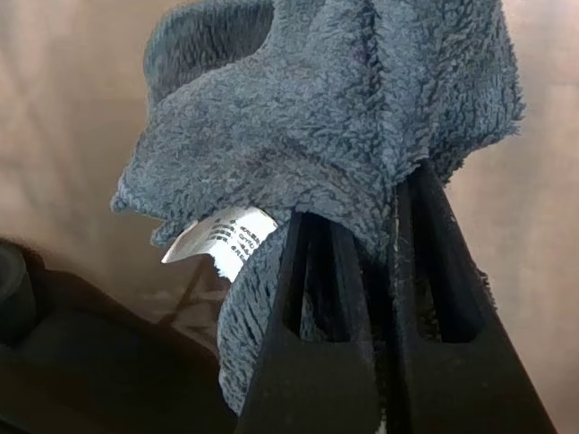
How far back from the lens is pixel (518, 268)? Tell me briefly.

Maybe 51.8 cm.

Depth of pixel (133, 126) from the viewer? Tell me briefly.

Somewhere near 48.3 cm.

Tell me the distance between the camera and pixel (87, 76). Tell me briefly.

46.2 cm, roughly.

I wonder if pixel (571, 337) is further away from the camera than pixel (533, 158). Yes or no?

yes

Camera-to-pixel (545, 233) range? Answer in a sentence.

It's roughly 49.9 cm from the lens.

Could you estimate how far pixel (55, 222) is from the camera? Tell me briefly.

Somewhere near 53.5 cm.

